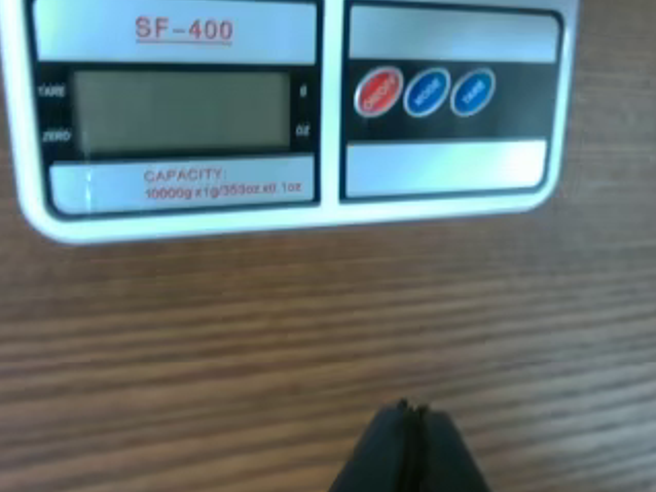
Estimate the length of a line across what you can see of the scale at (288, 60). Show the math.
Physical size ~ 14.9 cm
Edge pixels: (1, 39), (572, 39)
Apparent size = 572 - 1 = 571 px
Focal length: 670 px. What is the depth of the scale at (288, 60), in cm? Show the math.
Depth = focal length * physical size / apparent size = 670 * 14.9 / 571 = 17.5 cm
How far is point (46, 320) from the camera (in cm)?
17.7
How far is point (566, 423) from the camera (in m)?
0.250
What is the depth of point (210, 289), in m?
0.192
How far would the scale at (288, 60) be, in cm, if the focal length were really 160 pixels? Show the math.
Depth = focal length * physical size / apparent size = 160 * 14.9 / 571 = 4.2 cm
